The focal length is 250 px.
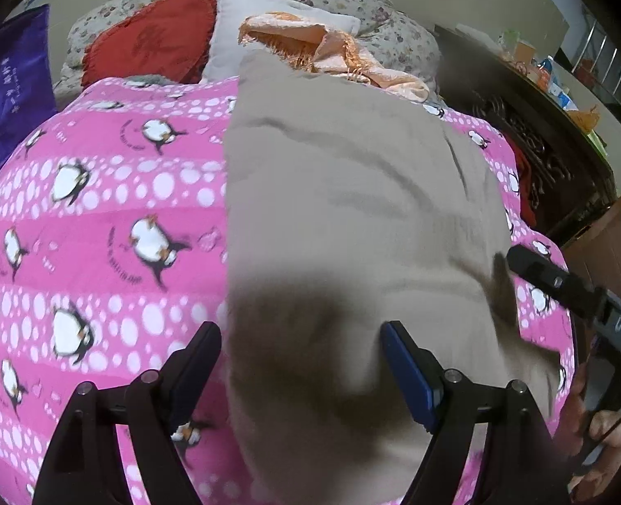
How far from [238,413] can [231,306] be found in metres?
0.055

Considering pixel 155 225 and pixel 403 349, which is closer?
pixel 403 349

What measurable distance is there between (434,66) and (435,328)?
3.169ft

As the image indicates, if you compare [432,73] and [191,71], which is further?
[432,73]

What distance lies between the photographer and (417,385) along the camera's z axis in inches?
2.84

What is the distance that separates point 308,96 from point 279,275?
0.404 ft

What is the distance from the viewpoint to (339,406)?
10.2 centimetres

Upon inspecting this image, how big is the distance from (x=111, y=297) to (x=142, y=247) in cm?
4.9

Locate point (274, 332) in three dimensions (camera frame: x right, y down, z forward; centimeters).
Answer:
(-1.7, 3.7, 11.3)

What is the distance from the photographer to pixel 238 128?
15.6 centimetres

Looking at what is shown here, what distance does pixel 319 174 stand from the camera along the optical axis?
13.2 cm

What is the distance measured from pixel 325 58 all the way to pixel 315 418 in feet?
2.037

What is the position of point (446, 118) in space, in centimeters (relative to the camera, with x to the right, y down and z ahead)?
(28.0, -27.4, 41.1)

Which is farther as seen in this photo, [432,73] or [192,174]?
[432,73]

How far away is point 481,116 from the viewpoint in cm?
67.6

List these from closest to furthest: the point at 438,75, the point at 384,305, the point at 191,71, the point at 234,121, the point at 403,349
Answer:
the point at 403,349 → the point at 384,305 → the point at 234,121 → the point at 191,71 → the point at 438,75

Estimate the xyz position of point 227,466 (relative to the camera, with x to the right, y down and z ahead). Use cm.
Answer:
(-5.5, 14.4, 11.8)

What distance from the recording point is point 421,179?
0.429 feet

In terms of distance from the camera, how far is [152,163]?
180mm

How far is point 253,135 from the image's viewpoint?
149mm

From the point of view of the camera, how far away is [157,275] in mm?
166

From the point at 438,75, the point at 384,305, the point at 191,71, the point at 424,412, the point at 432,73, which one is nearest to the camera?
the point at 424,412

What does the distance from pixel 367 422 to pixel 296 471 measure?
44mm
